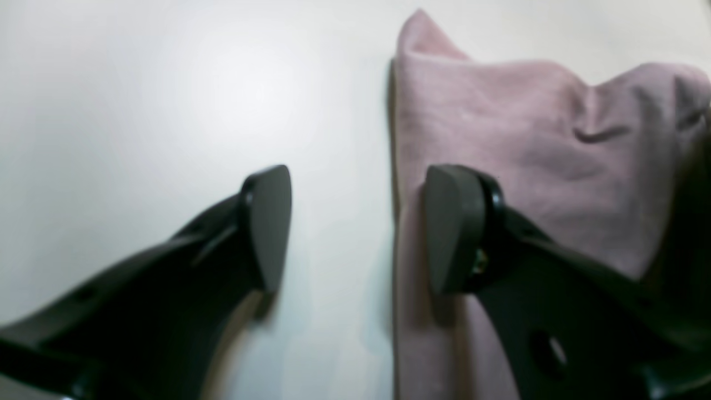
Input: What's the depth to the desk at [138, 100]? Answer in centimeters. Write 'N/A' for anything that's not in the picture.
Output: about 10.9 cm
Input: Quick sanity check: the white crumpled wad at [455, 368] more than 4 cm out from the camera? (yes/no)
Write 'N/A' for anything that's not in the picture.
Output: N/A
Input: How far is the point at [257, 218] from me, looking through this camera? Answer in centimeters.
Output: about 8.2 cm
